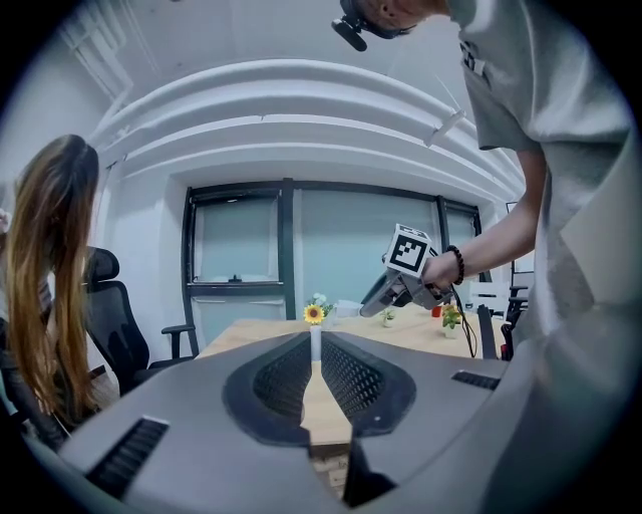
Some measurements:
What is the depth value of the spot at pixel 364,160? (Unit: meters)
Maybe 1.009 m.
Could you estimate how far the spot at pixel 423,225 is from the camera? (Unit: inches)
Around 56.3 in.
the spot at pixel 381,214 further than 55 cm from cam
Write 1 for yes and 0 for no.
1
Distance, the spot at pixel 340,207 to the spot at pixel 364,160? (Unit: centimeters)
Looks like 45.1 cm.
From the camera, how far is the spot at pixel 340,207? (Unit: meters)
The depth is 1.322 m.
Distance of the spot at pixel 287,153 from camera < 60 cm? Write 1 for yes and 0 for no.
0
